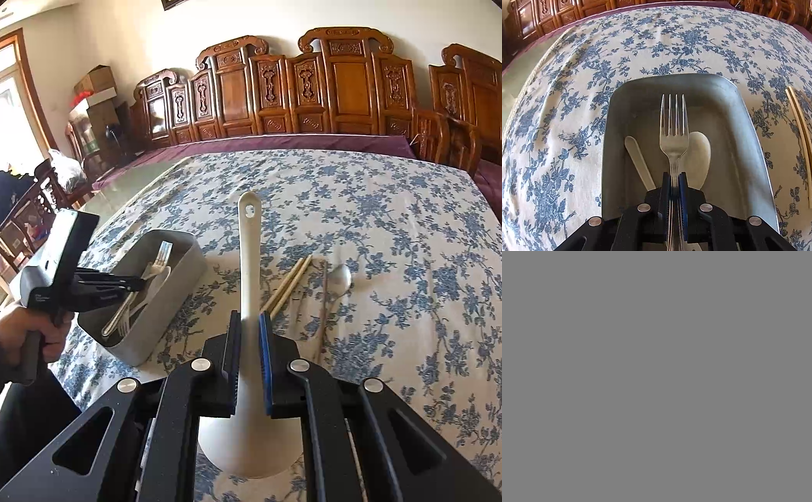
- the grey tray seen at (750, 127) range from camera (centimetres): 11.6
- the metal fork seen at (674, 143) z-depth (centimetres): 14.2
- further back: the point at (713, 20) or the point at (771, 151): point at (713, 20)
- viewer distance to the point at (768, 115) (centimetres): 17.9
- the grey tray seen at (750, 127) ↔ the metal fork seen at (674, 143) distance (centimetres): 6.9
